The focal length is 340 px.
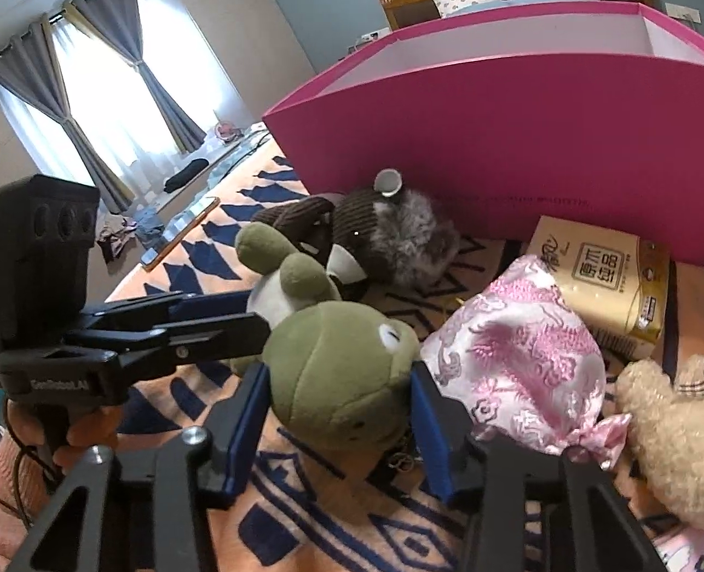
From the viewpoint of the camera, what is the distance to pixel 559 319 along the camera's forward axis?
0.10m

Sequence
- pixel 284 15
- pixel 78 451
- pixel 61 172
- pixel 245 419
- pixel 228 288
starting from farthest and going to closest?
pixel 284 15
pixel 61 172
pixel 228 288
pixel 78 451
pixel 245 419

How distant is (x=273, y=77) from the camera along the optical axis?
2.31m

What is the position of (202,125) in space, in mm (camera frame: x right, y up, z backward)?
(-1174, 1287, -2269)

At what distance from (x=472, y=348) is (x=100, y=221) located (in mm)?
2403

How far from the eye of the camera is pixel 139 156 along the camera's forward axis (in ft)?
6.61

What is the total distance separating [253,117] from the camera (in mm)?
2287

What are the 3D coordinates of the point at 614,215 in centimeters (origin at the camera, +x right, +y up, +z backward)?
(13.1, 3.4, -12.7)

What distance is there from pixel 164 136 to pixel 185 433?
2728 mm

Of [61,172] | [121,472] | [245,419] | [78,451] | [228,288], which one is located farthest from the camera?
[61,172]

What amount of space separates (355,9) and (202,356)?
8.987 ft

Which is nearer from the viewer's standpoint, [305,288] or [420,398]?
[420,398]

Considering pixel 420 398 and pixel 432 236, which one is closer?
pixel 420 398

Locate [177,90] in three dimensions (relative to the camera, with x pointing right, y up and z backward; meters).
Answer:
(-1.320, 1.505, -2.000)

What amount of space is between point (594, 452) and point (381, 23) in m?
2.69

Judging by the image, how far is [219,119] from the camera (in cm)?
238.9

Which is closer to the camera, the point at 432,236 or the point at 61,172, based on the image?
the point at 432,236

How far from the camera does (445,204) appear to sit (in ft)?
0.62

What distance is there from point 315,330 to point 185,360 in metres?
0.06

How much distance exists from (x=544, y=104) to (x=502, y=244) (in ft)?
0.29

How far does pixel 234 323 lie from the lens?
0.14m

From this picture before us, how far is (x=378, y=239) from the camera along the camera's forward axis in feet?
0.54

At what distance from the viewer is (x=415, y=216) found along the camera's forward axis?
153mm
